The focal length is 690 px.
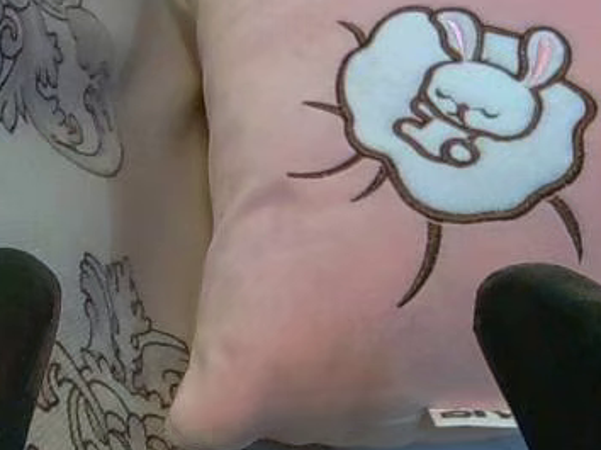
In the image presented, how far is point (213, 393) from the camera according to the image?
197mm

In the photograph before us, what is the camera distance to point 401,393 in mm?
198

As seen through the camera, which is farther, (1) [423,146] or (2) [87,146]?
(2) [87,146]

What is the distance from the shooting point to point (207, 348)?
0.675 ft

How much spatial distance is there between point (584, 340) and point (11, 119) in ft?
0.61

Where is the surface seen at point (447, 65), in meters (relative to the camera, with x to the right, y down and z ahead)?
(0.045, -0.050, 0.224)

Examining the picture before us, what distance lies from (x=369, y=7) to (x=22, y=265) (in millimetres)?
185

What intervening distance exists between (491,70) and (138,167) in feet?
0.51

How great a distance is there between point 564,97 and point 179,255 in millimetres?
158

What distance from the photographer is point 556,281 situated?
0.10 m

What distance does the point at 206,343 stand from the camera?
207 millimetres

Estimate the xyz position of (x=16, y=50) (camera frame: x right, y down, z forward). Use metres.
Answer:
(-0.097, -0.060, 0.228)

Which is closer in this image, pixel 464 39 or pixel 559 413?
pixel 559 413

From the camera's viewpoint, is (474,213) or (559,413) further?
(474,213)

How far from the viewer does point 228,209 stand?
0.23 m

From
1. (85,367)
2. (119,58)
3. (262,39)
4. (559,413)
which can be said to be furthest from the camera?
(119,58)

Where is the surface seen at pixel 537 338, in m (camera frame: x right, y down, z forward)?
(0.030, 0.015, 0.093)

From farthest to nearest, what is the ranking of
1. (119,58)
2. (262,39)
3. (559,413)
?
(119,58) → (262,39) → (559,413)

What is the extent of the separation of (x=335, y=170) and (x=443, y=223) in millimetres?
36

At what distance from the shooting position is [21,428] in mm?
86

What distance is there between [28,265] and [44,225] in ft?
0.40

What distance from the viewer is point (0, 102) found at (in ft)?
0.68

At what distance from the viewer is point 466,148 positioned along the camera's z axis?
0.683 feet
